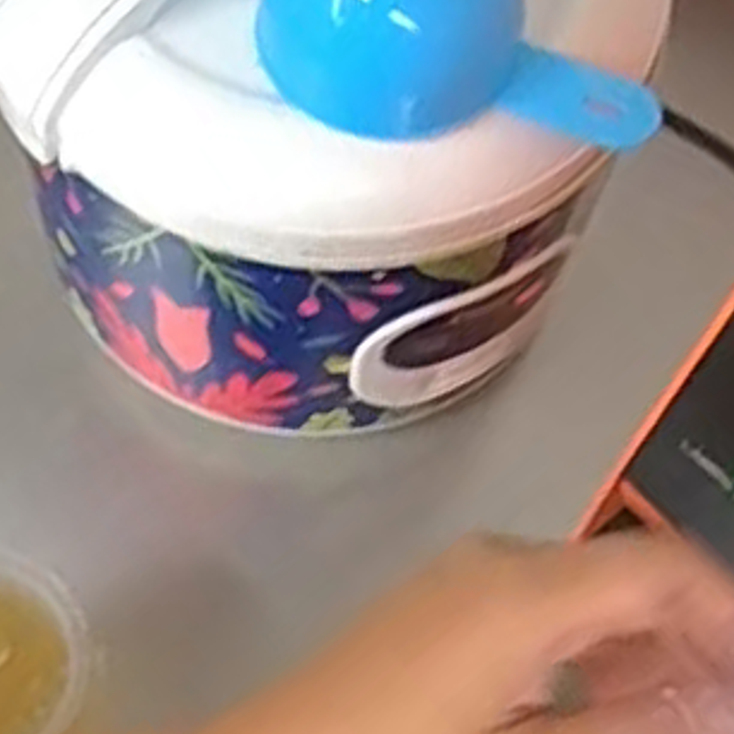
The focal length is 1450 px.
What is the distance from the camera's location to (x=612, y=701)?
330mm

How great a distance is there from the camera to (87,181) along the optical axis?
0.507 meters

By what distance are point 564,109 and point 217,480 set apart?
0.287 meters

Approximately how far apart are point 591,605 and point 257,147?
0.220 meters

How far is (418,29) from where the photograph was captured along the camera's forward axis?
1.522ft

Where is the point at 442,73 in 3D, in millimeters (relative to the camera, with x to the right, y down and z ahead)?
(25, -98, 483)

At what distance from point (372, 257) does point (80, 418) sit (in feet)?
0.744

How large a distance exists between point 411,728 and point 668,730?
0.058m

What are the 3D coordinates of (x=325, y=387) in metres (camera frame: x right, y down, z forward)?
(-0.018, 0.008, 0.602)

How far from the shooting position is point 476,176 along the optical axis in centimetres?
48.8

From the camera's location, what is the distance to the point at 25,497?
0.664 metres

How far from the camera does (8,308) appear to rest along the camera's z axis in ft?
2.266

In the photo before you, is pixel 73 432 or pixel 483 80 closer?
pixel 483 80

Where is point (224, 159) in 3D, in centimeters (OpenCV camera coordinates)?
(-4.8, -7.0, 48.9)

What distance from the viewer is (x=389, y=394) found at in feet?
2.018

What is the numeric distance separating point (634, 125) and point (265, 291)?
14.1cm

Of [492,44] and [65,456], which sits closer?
[492,44]

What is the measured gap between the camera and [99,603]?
686 mm

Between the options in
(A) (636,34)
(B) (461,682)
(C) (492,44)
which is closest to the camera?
(B) (461,682)

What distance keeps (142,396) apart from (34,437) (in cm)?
5.4

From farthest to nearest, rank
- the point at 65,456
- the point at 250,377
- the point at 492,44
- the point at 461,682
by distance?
1. the point at 65,456
2. the point at 250,377
3. the point at 492,44
4. the point at 461,682

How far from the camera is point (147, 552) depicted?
688 mm

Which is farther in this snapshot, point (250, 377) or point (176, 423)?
point (176, 423)
